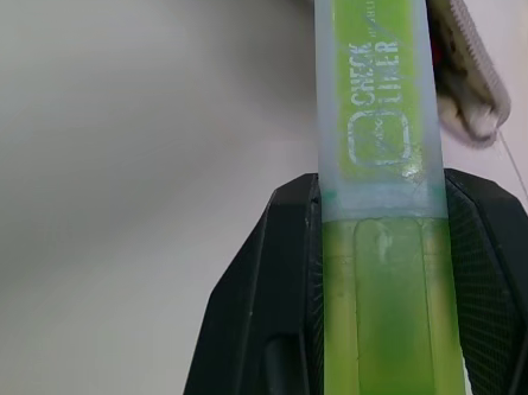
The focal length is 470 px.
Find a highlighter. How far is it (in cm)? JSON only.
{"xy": [379, 148], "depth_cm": 8.7}
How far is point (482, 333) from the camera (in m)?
0.068
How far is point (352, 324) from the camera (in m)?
0.080
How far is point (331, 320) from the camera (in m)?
0.080
